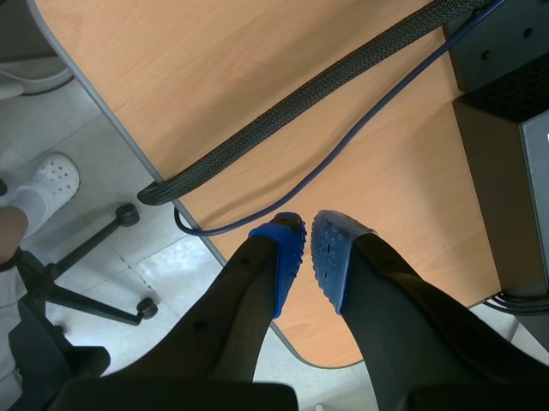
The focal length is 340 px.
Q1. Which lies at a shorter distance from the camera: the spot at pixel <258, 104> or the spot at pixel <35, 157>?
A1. the spot at pixel <258, 104>

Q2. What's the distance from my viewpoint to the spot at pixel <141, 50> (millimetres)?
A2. roughly 235 mm

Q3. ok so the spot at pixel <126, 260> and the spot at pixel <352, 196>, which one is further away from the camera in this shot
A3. the spot at pixel <126, 260>

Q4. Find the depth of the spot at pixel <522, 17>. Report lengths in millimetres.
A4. roughly 233 mm

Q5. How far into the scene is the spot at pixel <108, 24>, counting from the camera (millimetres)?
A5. roughly 226 mm

